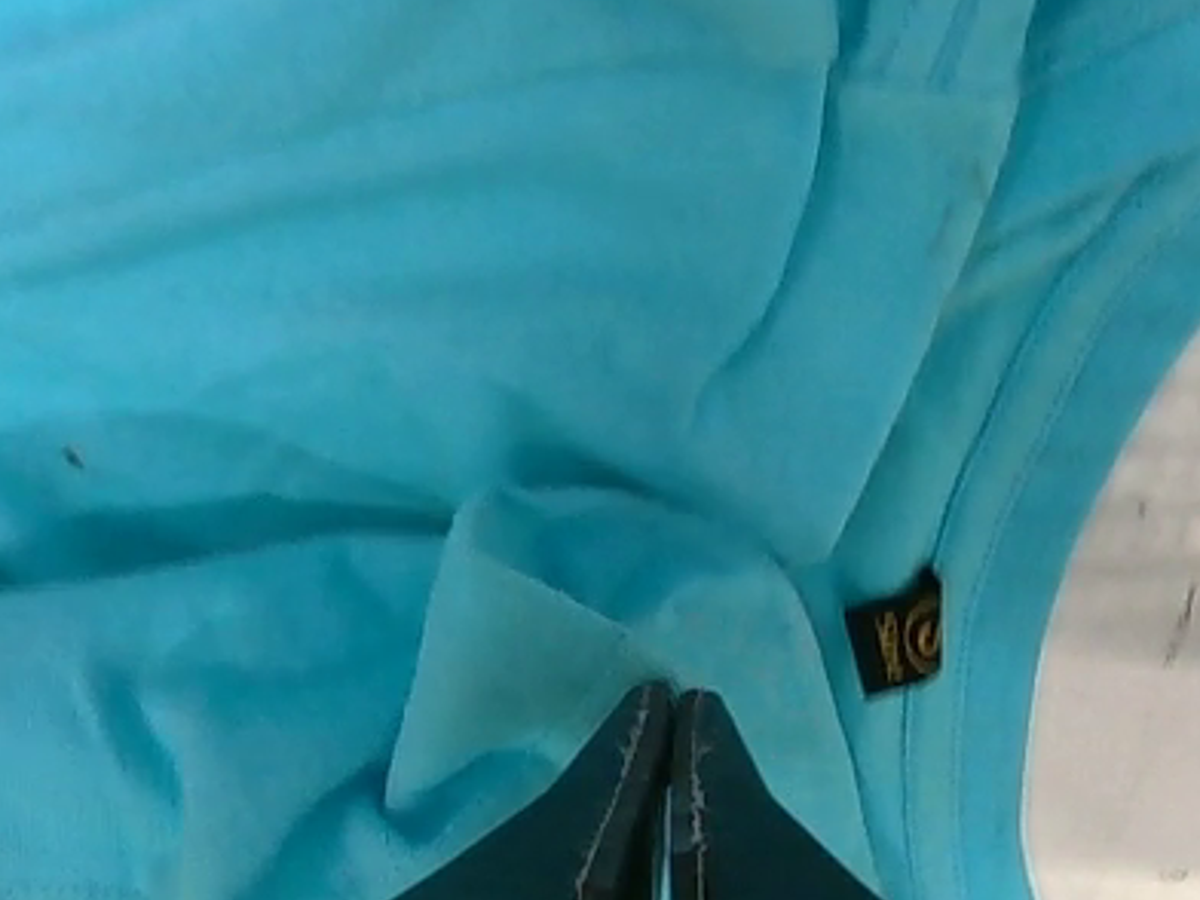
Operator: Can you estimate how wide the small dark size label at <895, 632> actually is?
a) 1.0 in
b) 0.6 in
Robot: b) 0.6 in
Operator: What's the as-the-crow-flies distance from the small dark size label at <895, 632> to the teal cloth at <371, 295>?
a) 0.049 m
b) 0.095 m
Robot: b) 0.095 m
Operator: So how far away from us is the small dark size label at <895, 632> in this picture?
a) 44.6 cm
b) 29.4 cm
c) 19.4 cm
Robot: c) 19.4 cm
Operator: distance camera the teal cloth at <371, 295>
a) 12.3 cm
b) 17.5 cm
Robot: b) 17.5 cm
